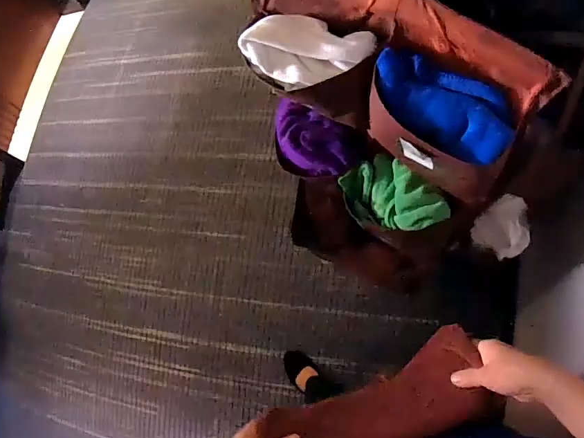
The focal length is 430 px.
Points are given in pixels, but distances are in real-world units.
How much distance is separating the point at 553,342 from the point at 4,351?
1846 mm

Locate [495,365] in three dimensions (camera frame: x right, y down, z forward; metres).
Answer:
(0.219, 0.157, 0.403)

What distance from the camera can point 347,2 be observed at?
421 millimetres

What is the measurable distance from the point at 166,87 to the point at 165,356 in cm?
99.0

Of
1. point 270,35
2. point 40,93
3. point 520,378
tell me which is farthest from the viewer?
point 40,93

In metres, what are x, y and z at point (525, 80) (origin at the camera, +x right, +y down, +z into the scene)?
(0.238, -0.151, 0.380)

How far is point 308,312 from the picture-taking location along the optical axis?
1261mm

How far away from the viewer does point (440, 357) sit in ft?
1.510

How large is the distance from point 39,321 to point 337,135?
1.385m

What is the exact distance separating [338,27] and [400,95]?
4.88 inches

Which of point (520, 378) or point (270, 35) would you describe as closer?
point (520, 378)

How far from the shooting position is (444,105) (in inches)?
16.04

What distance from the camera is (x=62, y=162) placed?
1.570 metres

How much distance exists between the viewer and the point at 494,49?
37.4 cm

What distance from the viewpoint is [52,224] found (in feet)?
4.987

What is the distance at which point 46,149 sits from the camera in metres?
1.606

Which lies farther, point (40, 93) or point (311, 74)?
point (40, 93)

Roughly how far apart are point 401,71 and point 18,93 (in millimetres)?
1948

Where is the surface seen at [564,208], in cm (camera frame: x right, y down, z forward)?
(49.4, -2.7, 66.3)

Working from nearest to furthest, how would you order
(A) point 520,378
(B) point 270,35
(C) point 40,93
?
(A) point 520,378
(B) point 270,35
(C) point 40,93

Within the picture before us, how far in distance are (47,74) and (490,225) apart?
196.9cm

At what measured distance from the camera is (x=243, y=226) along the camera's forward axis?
4.567ft
